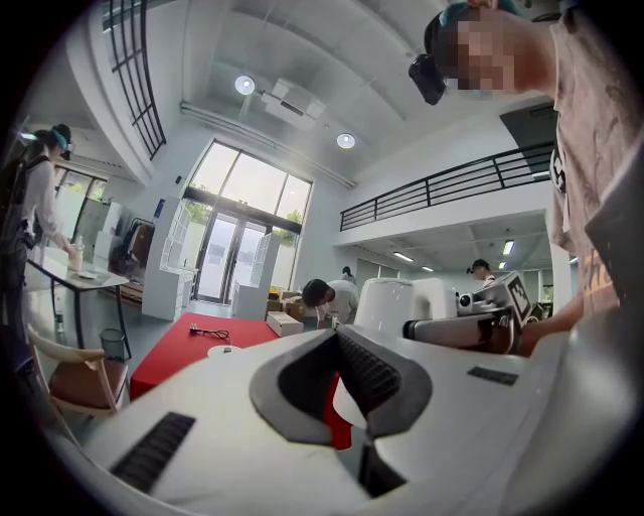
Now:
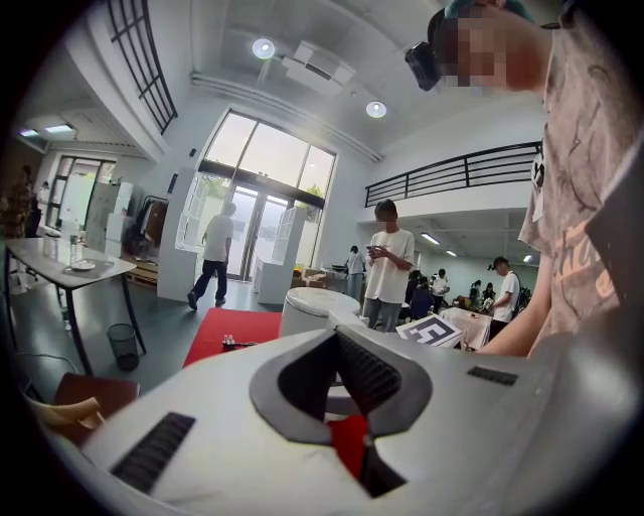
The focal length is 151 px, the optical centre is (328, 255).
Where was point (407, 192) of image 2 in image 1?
[376, 216]
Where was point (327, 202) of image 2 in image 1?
[304, 227]
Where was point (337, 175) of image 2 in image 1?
[313, 202]
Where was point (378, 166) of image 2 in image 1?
[352, 193]
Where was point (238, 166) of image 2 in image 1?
[220, 194]
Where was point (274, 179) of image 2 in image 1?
[253, 207]
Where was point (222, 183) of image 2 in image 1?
[205, 210]
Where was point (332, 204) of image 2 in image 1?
[308, 228]
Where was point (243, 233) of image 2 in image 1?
[223, 257]
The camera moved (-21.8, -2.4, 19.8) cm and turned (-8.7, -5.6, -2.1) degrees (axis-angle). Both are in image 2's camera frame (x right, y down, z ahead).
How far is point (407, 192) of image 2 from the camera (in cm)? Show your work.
Same point in image 1: (376, 216)
Lens distortion: too large to triangulate
Depth by eye ~ 306.8 cm
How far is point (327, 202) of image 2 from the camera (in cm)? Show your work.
Same point in image 1: (304, 227)
Lens distortion: small
Corrected for the turn = (304, 227) rotated by (8.7, 5.6, 2.1) degrees = (320, 202)
Shift in x = 320 - 327 = -7 px, too small to triangulate
Depth by eye ~ 365.1 cm
